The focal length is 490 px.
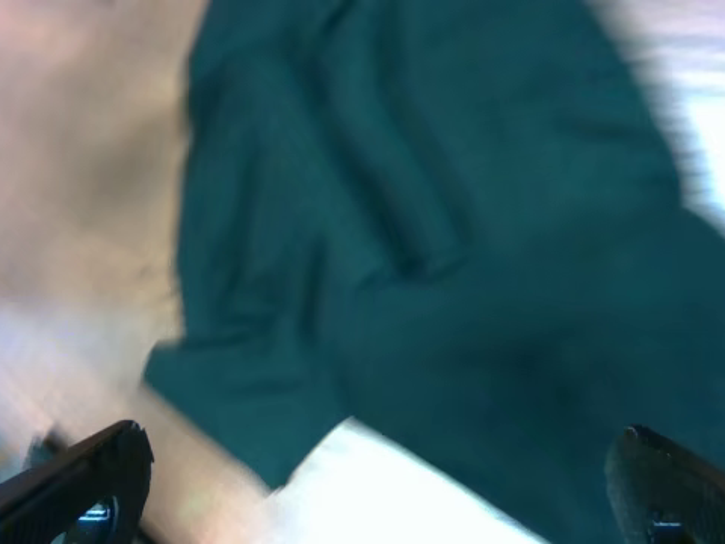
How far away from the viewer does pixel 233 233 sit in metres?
0.369

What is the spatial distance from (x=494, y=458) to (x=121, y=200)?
0.361 metres

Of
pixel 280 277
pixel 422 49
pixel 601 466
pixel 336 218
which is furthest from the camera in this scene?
pixel 280 277

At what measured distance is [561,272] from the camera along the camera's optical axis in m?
0.263

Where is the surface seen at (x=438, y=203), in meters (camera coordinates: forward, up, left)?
(0.294, 0.041, -0.046)

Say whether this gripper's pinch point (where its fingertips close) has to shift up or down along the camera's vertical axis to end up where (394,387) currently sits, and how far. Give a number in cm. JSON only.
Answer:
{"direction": "down", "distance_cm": 3.9}

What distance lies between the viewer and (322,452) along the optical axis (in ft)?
1.112

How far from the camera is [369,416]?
12.63 inches

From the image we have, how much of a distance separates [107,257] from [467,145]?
329 mm

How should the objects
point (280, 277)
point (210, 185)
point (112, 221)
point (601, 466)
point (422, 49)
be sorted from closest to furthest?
1. point (601, 466)
2. point (422, 49)
3. point (280, 277)
4. point (210, 185)
5. point (112, 221)

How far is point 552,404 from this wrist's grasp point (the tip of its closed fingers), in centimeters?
20.4

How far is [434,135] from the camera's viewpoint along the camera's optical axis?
29.4 cm

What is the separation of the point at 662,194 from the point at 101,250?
1.416 feet

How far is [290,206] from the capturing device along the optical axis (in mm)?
344

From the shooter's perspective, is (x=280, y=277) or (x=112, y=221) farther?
(x=112, y=221)

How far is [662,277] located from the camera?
0.239 meters

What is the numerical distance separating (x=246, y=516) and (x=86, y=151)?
0.343m

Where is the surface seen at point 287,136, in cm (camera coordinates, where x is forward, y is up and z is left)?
(34.3, 9.4, 5.2)

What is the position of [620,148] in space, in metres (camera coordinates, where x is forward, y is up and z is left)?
(0.247, 0.063, -0.133)

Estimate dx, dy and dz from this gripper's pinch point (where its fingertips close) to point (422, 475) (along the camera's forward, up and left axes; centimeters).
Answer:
(21.0, -9.3, -3.5)

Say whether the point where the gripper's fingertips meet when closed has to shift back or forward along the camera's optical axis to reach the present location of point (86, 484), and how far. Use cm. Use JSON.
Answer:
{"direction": "back", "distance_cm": 1.8}

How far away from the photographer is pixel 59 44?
1.511 feet

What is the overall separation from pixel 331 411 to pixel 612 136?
0.239m

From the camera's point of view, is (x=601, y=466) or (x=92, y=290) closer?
(x=601, y=466)

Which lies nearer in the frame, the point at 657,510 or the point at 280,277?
the point at 657,510

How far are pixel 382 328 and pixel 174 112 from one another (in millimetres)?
244

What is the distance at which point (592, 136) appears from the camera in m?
0.253
